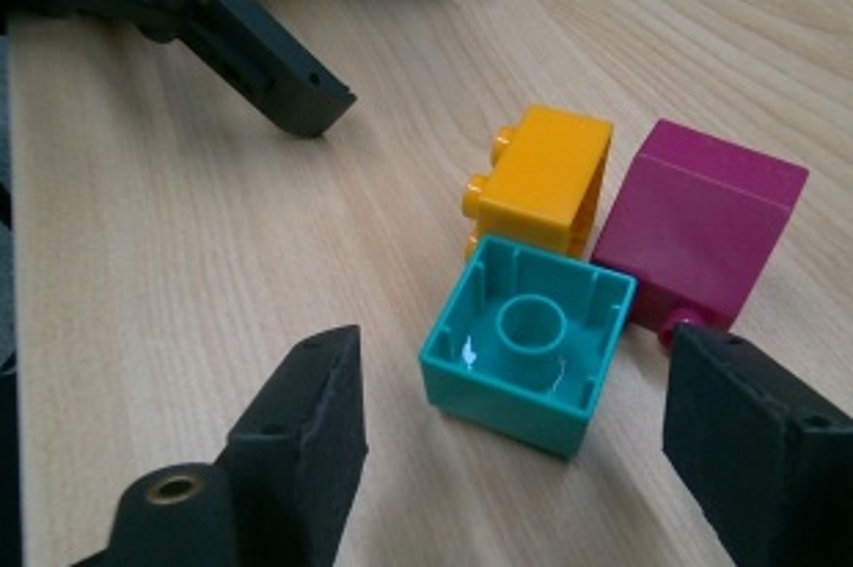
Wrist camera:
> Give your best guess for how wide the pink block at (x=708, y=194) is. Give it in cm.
Around 3.1cm across.
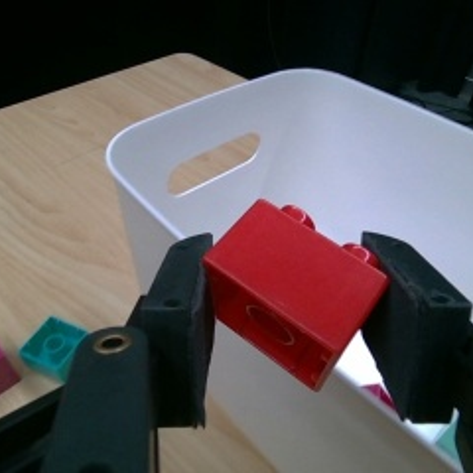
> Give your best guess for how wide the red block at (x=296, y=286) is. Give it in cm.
Around 3.3cm across.
